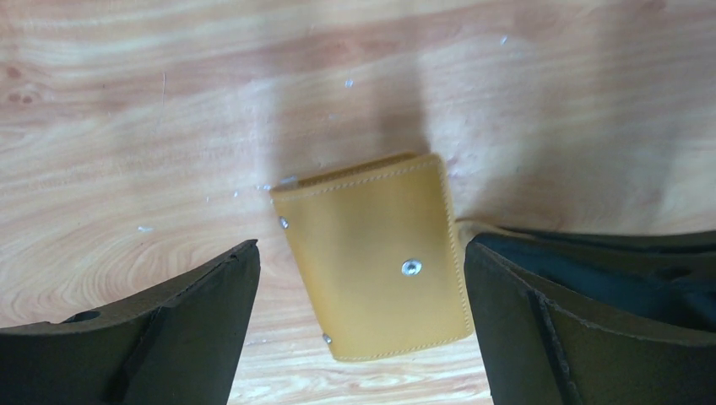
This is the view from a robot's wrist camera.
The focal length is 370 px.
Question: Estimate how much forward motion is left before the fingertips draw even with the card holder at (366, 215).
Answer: ~2.1 cm

